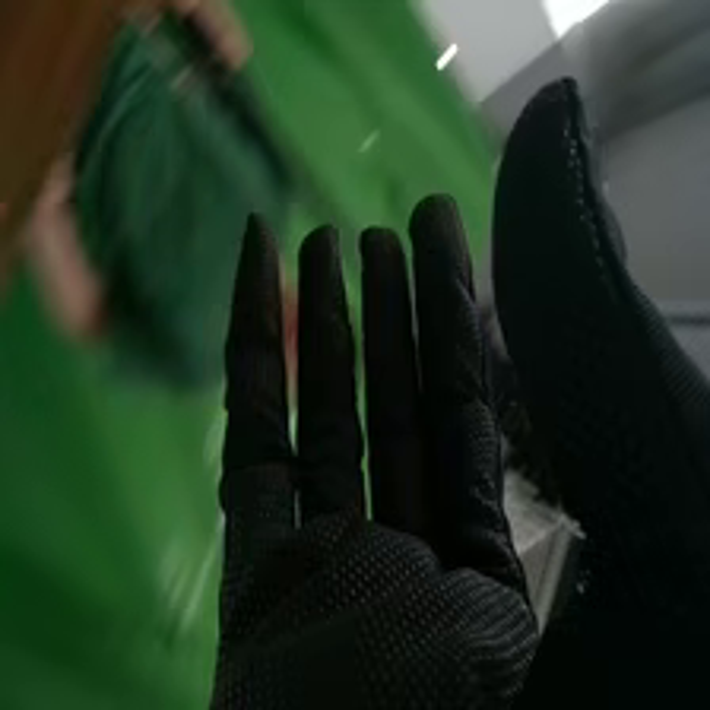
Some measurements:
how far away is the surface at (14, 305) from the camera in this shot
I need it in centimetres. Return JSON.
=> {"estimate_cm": 96.3}
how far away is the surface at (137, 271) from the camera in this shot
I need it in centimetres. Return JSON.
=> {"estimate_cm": 82.6}
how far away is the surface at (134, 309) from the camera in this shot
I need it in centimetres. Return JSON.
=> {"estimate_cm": 82.8}
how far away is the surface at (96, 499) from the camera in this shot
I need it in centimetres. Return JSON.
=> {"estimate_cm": 109.0}
